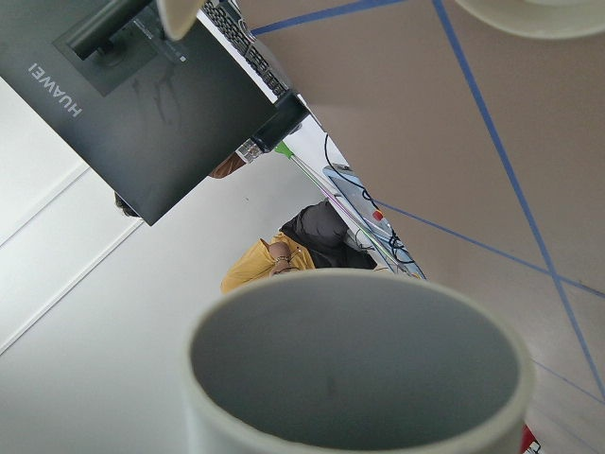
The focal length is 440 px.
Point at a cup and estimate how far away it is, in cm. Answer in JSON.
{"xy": [319, 361], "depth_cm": 14.6}
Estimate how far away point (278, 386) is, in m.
0.143
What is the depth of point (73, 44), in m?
0.673
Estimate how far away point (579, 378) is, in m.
0.778
